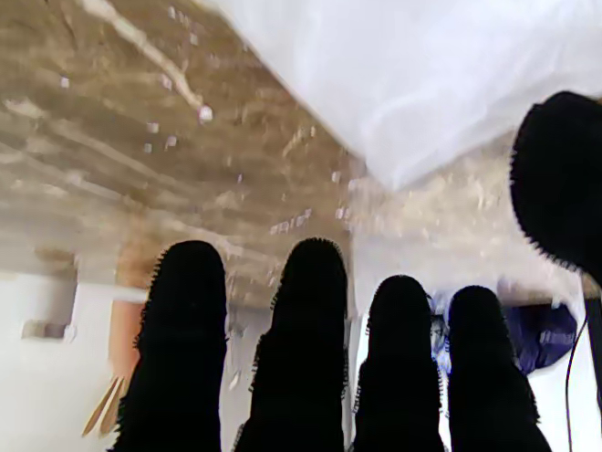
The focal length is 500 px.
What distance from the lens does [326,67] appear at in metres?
0.17

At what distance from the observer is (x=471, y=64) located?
160 millimetres

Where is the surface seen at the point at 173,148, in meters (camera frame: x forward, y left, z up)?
(0.237, 0.055, 0.034)

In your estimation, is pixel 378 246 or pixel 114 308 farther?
pixel 114 308

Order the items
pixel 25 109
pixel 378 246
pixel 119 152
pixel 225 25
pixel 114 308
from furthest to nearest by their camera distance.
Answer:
pixel 114 308 → pixel 378 246 → pixel 119 152 → pixel 25 109 → pixel 225 25

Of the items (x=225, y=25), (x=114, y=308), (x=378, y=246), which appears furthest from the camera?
(x=114, y=308)

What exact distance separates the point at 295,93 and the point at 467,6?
71 mm

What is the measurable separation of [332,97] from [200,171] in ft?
0.32

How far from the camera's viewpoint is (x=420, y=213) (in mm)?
313

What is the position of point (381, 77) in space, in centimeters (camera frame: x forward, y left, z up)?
(17.1, -2.8, 5.1)

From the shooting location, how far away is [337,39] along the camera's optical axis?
15.5 centimetres

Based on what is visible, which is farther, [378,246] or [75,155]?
[378,246]

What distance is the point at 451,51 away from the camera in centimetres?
15.5

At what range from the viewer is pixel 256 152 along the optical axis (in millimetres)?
237

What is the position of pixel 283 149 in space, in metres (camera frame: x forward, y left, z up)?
(0.232, 0.007, 0.035)

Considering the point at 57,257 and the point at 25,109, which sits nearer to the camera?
the point at 25,109

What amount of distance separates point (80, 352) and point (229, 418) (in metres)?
0.25

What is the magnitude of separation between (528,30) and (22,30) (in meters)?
0.15

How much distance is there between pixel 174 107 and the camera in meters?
0.20

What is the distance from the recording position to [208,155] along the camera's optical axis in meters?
0.24

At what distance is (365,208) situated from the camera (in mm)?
307

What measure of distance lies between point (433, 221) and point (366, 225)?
1.83 inches

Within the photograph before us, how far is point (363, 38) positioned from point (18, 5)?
0.10m
